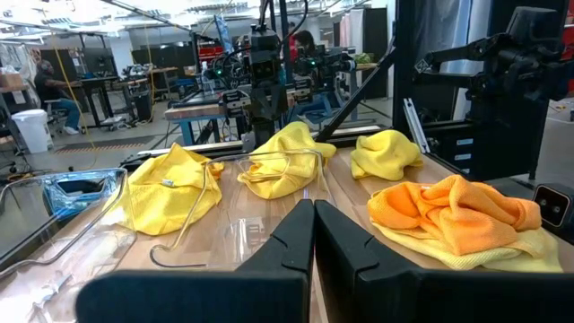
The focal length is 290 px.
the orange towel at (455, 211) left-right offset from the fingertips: Right by 17.6 centimeters
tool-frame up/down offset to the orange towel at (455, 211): Down by 10.5 centimeters
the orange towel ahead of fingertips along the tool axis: 19.1 centimeters
